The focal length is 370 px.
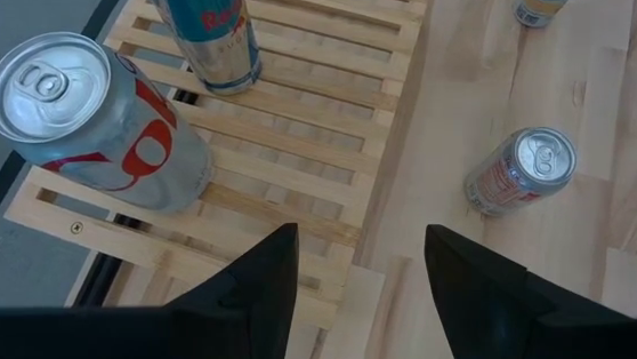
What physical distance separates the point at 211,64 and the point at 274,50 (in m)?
0.068

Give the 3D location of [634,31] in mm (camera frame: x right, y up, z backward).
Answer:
(434, 203, -482)

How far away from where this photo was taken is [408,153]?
1.478 feet

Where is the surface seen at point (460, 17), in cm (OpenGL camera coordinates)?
(19.9, 22.5, -50.4)

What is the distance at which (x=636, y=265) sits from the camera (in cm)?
39.5

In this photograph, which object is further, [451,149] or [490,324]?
[451,149]

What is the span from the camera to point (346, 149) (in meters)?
0.274

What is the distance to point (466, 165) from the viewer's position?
44.2cm

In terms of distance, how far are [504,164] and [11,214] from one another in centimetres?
39.8

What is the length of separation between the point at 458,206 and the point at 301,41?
261 millimetres

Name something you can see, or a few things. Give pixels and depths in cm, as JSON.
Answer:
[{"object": "blue can", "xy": [215, 28], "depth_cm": 22.3}, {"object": "silver-and-red can", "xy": [95, 120], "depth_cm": 16.1}]

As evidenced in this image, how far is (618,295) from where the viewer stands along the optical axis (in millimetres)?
388

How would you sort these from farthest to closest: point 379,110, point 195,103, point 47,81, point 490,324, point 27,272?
point 27,272, point 195,103, point 379,110, point 47,81, point 490,324

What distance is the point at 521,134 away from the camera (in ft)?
1.061

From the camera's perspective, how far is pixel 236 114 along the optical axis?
11.80 inches

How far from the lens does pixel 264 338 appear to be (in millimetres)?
68

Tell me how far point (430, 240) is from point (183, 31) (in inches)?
7.77

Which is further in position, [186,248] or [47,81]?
[186,248]
